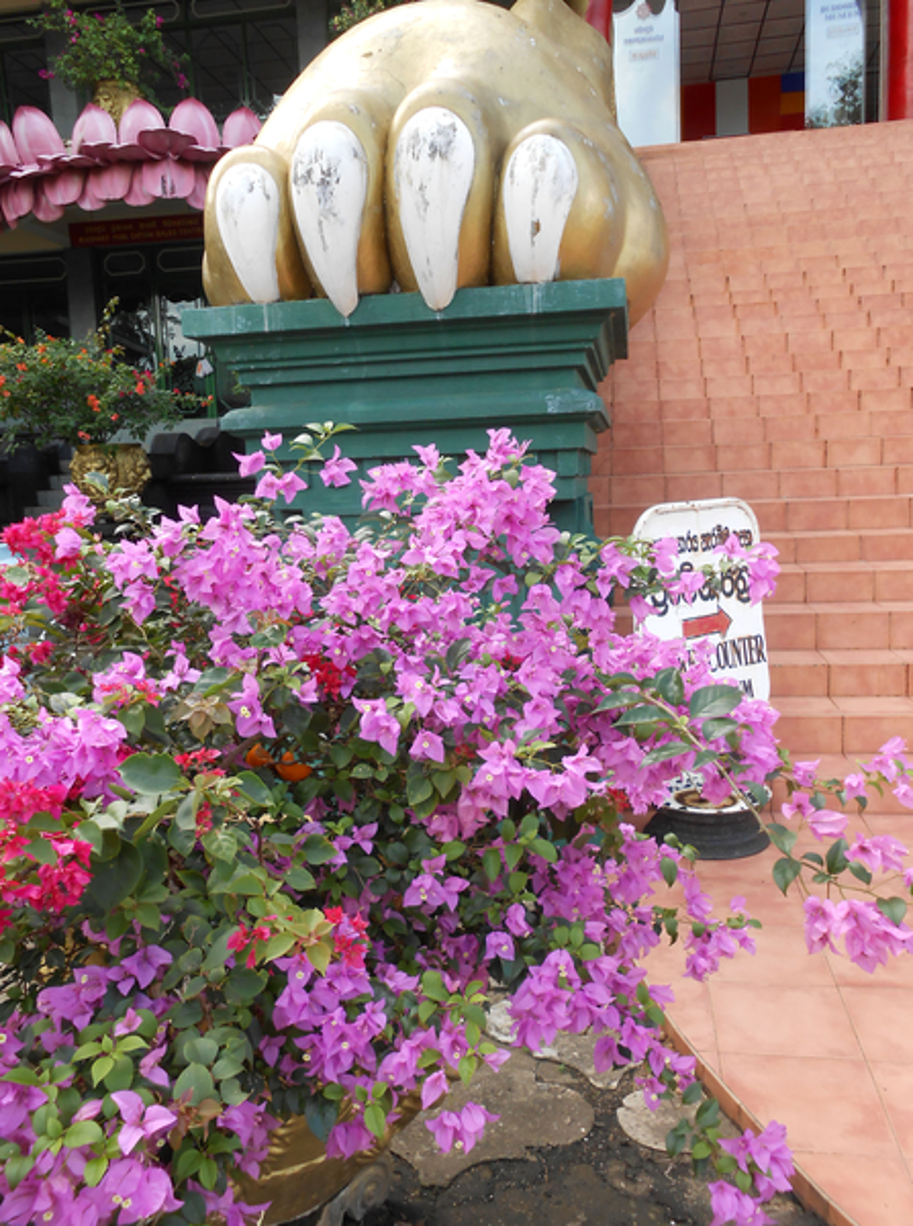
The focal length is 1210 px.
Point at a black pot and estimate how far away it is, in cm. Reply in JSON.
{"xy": [709, 830], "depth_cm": 459.6}
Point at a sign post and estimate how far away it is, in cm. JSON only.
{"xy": [709, 605], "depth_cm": 487.2}
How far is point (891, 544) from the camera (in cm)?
615.6
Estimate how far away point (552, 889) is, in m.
2.652
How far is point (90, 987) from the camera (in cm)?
226.5
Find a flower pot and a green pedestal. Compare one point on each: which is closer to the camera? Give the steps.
Flower pot: at (321, 1175), depth ≈ 261.9 cm
Green pedestal: at (431, 379), depth ≈ 412.0 cm
Compare the depths: 261.9 < 412.0
Closer: flower pot
